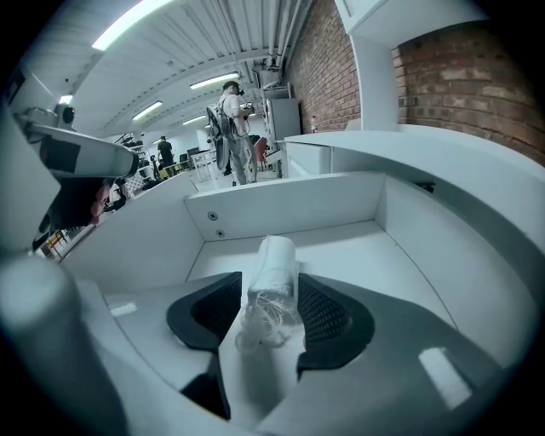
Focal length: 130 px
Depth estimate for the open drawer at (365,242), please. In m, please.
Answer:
0.147m
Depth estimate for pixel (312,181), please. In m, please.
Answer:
0.148m
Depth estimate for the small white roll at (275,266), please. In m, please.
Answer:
0.102m
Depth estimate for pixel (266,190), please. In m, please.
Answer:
0.153m
